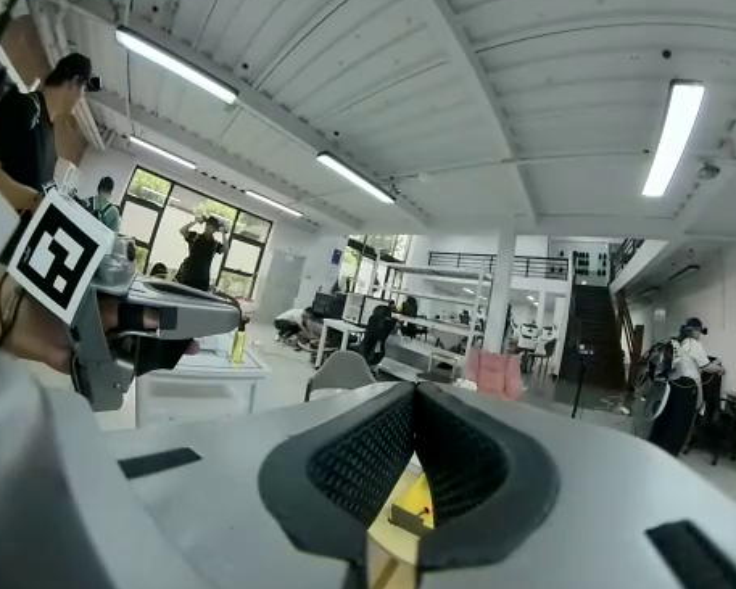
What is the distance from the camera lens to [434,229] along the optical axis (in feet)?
13.68

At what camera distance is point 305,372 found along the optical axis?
12.050ft

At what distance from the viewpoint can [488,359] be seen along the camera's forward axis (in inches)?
109.28

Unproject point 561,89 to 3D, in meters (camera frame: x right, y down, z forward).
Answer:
(1.303, -1.440, 1.018)

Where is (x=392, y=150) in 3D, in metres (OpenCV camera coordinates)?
(0.238, -1.687, 2.570)

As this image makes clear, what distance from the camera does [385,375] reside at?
396.3cm

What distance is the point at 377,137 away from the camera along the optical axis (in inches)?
94.52

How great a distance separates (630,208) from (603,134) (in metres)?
1.47

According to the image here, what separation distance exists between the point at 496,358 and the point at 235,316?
317.8cm

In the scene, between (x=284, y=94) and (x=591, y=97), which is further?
(x=284, y=94)

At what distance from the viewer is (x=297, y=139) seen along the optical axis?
2464 millimetres

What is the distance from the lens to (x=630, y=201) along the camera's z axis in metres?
1.73

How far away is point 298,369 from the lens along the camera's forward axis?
3738 mm

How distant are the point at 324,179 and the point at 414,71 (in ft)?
8.70

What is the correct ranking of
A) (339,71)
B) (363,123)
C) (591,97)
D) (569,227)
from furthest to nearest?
(569,227) > (363,123) > (339,71) > (591,97)

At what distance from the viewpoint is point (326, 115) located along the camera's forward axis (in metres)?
2.21

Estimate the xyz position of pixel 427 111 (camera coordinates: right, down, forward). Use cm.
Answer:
(47.8, -162.9, 178.1)

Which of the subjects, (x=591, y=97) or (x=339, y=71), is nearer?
(x=591, y=97)

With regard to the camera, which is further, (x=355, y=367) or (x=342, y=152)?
(x=342, y=152)

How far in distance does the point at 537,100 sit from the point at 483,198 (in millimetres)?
1829

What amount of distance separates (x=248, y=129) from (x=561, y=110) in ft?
11.67

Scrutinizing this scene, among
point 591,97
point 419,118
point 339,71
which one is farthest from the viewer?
point 419,118

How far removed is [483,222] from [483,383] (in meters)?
2.45
